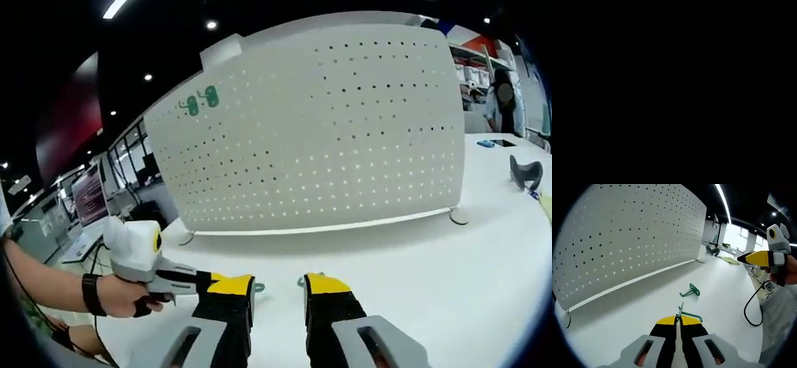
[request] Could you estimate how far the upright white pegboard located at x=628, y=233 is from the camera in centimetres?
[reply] Roughly 15.1 cm.
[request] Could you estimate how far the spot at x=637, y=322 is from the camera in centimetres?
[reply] Roughly 12.2 cm.
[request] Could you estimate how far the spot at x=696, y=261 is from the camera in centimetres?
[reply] Roughly 48.5 cm.
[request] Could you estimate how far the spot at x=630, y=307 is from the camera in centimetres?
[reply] Roughly 14.7 cm.
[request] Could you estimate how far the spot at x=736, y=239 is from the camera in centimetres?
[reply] Roughly 384.5 cm.
